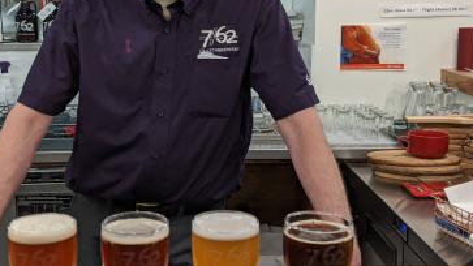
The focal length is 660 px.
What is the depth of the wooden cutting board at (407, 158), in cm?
277.9
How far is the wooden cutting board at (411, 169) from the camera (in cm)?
269.5
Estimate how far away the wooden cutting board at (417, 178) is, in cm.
269.9
